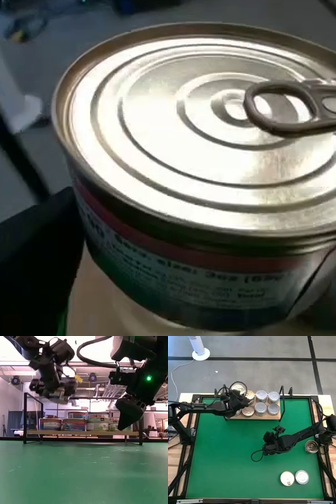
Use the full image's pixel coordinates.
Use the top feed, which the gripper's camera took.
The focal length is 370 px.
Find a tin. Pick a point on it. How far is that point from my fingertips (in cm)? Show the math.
Where the fingertips would meet: pixel (222, 204), depth ≈ 11.0 cm
Tin: pixel (237, 177), depth ≈ 7.6 cm
Ahead = object depth - fingertip depth = 7.6 - 11.0 = -3.4 cm
Right of the fingertips ≈ 0.0 cm
Down from the fingertips ≈ -1.1 cm
Straight-line distance = sqrt(ahead^2 + right^2 + down^2) = sqrt((-3.4)^2 + 0.0^2 + (-1.1)^2) = 3.6 cm
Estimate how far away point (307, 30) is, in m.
2.18
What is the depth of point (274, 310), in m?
0.08
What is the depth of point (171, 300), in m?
0.08
